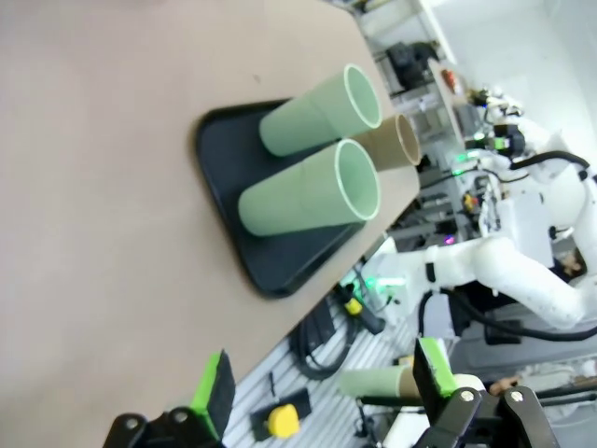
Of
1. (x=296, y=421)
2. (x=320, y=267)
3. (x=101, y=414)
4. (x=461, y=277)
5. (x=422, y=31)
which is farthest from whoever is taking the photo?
(x=422, y=31)

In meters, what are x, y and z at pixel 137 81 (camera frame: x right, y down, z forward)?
(-0.185, -0.170, 0.338)

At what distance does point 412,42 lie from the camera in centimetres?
315.8

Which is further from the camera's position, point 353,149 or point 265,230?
point 265,230

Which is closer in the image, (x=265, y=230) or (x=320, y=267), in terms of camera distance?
(x=265, y=230)

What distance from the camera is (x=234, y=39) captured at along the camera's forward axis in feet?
1.554

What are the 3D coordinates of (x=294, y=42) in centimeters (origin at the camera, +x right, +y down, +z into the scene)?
(-0.7, -36.8, 60.3)

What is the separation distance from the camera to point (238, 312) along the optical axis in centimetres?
39.5

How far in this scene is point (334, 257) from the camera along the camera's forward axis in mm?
561

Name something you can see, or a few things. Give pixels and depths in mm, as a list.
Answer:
- cups [317,190]: 332 mm

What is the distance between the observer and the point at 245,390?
21.67 inches

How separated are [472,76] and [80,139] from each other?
471.9cm

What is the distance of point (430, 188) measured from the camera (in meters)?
2.251

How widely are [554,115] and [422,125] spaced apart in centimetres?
205.8

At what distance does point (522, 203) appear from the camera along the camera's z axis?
2.026 meters

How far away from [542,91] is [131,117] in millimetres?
4718

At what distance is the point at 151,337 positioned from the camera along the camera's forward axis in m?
0.306

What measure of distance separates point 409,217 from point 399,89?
1.295 metres
